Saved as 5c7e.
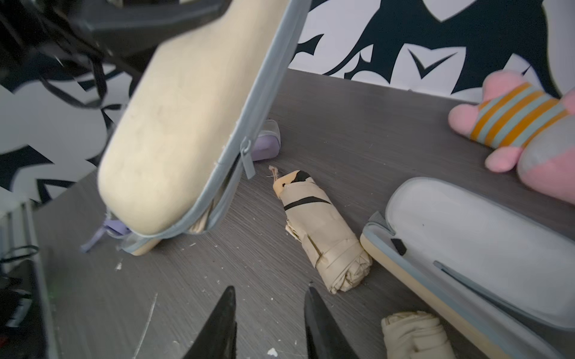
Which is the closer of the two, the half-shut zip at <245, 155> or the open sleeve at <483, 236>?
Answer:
The half-shut zip
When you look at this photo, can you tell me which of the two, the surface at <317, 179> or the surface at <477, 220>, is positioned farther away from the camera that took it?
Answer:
The surface at <317, 179>
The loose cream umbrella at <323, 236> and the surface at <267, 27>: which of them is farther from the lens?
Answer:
The loose cream umbrella at <323, 236>
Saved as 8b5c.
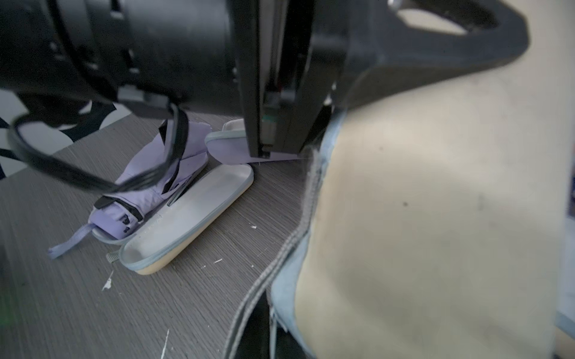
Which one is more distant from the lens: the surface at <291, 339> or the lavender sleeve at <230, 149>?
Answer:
The lavender sleeve at <230, 149>
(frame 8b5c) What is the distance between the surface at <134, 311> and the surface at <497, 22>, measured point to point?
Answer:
31.8 cm
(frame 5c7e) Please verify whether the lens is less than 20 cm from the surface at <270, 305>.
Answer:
No
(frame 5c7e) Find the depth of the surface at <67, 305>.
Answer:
30.8 cm
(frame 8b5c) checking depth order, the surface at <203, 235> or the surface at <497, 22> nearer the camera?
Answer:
The surface at <497, 22>
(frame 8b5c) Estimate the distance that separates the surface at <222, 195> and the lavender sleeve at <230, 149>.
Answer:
5.4 cm
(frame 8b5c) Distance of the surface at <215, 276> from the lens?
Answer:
22.8 cm
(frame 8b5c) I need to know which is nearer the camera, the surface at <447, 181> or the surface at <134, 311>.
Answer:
The surface at <447, 181>
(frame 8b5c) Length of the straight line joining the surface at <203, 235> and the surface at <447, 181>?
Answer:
25.5 cm
